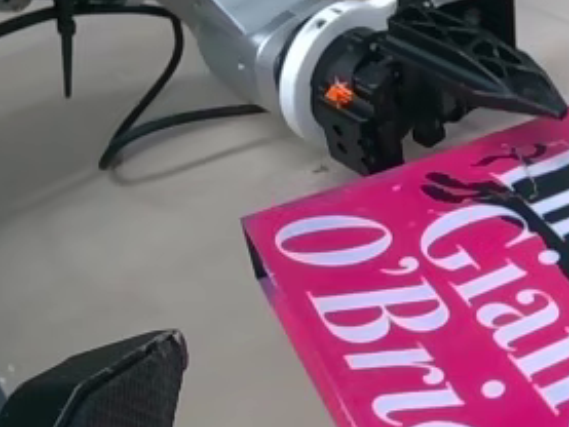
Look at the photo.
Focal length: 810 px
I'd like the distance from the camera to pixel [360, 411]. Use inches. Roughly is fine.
The depth is 9 in.
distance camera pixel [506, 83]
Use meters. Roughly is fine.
Estimated at 0.28 m.
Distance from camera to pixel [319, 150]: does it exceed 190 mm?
yes
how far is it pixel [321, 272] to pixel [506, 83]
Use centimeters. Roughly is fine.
Around 9 cm, point to point.
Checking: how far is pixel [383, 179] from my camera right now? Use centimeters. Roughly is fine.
I'd estimate 30 cm.
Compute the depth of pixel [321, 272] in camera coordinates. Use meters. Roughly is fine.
0.27 m.
